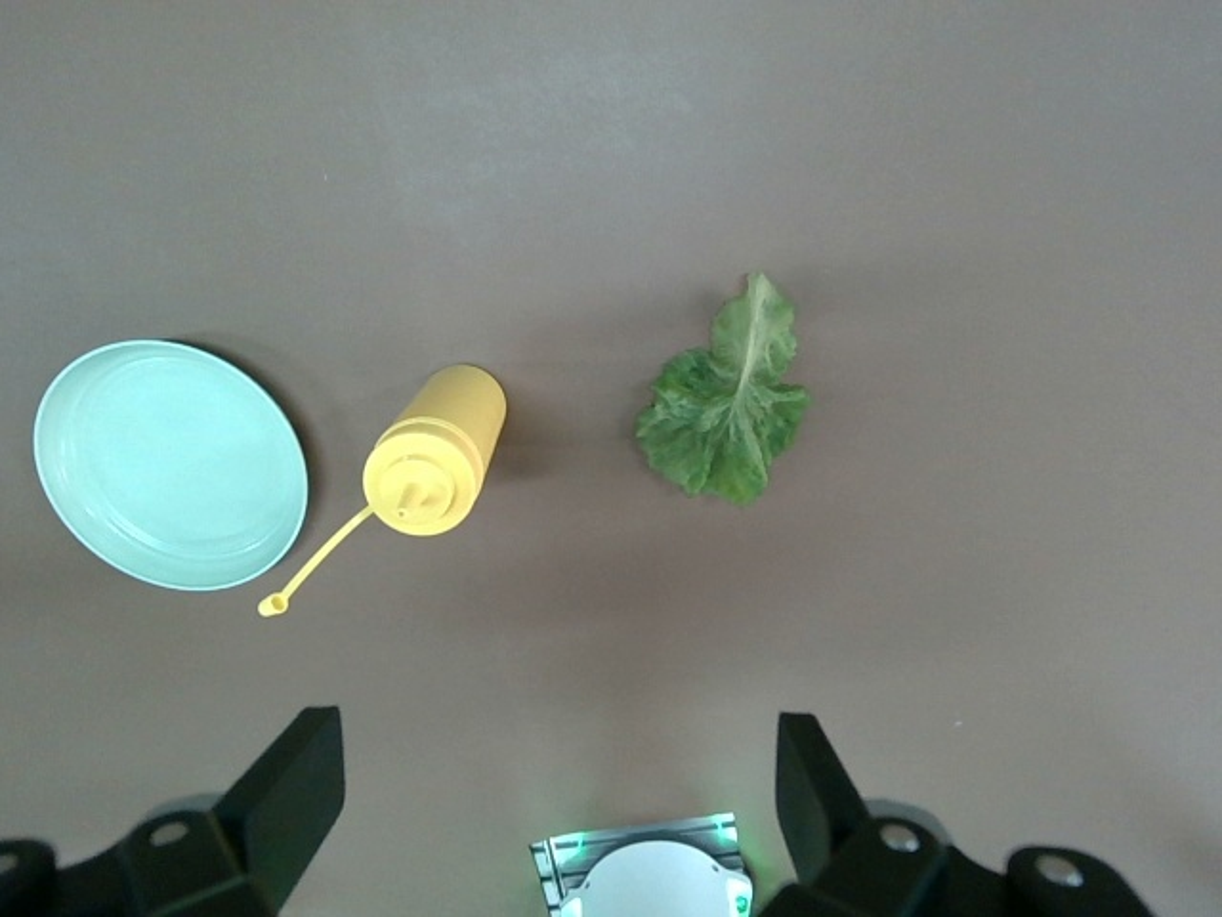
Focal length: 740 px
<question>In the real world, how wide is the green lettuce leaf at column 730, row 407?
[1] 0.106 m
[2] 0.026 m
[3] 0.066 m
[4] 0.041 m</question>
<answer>1</answer>
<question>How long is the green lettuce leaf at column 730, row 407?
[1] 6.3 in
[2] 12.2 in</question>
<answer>1</answer>
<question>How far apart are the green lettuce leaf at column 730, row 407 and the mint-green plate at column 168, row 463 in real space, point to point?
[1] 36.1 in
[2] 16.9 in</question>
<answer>2</answer>
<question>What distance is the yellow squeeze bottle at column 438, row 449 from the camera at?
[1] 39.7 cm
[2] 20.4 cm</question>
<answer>1</answer>
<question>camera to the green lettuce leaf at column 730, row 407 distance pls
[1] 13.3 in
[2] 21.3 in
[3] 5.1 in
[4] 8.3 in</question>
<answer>2</answer>
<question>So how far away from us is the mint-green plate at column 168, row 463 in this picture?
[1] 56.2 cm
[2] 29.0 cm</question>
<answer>1</answer>
